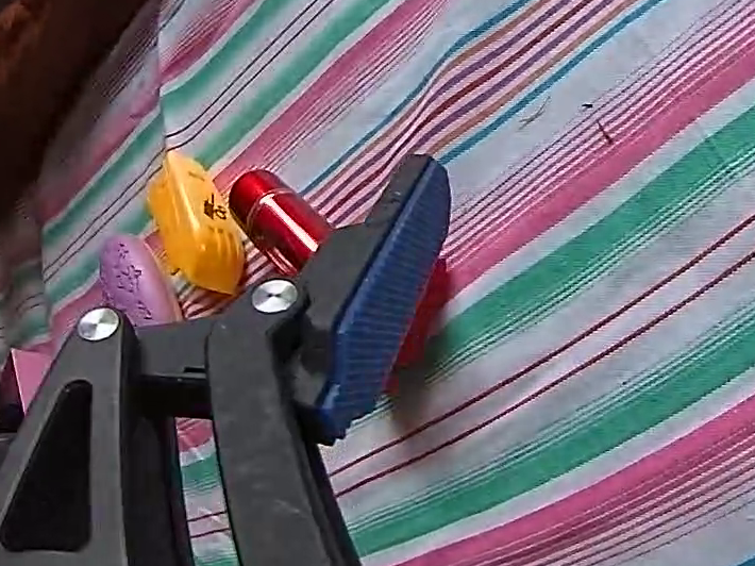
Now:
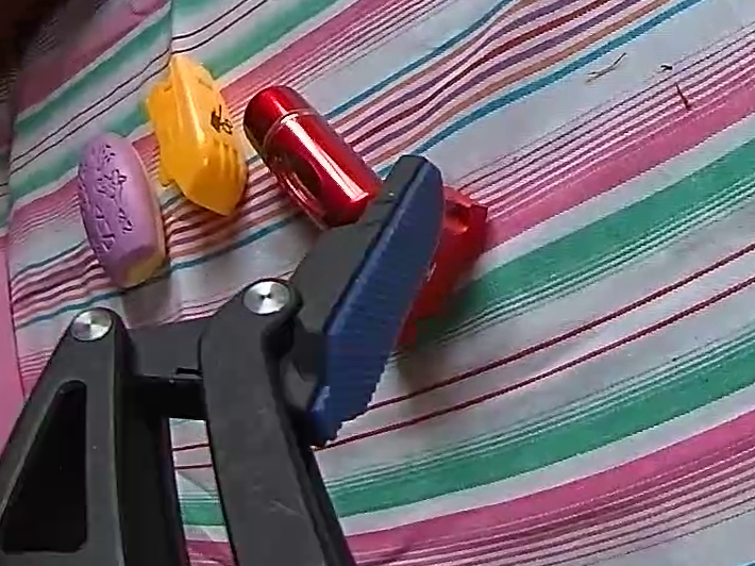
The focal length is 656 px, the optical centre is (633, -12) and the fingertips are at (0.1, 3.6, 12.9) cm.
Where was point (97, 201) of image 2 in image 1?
[118, 296]
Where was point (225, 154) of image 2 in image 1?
[221, 238]
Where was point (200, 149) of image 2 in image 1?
[196, 236]
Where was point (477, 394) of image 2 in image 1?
[460, 430]
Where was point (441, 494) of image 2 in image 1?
[443, 525]
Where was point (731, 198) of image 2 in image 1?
[657, 224]
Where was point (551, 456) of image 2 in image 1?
[531, 482]
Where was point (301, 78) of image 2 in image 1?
[278, 159]
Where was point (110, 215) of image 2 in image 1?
[131, 307]
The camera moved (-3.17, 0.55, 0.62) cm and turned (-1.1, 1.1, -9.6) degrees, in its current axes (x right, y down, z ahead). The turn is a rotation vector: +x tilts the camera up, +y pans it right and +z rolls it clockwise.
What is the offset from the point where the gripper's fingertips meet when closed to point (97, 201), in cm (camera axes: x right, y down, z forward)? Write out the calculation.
Same point in image 1: (118, 296)
Lens distortion: too large to triangulate
Depth ≈ 19.1 cm
Right of the camera ≈ -22.0 cm
Down from the camera ≈ 8.8 cm
Offset = (right, down, depth) - fingertips = (-22.0, 8.8, 19.1) - (0.1, 3.6, 12.9) = (-22.1, 5.2, 6.2) cm
Between the fingers? no
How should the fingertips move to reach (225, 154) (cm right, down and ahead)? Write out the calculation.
Same point in image 1: (221, 238)
Lens distortion: too large to triangulate
Depth ≈ 19.9 cm
Right of the camera ≈ -14.8 cm
Down from the camera ≈ 6.0 cm
Offset = (right, down, depth) - fingertips = (-14.8, 6.0, 19.9) - (0.1, 3.6, 12.9) = (-14.9, 2.4, 7.0) cm
Between the fingers? no
